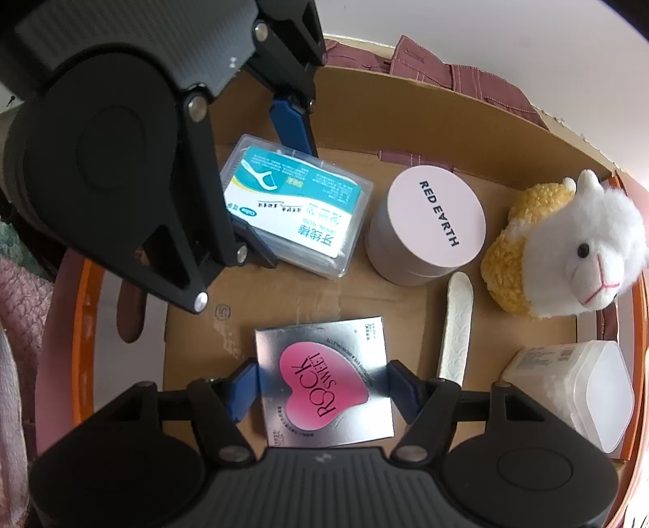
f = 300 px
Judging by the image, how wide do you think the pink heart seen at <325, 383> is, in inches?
1.3 in
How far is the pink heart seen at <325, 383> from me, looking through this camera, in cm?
13.4 cm
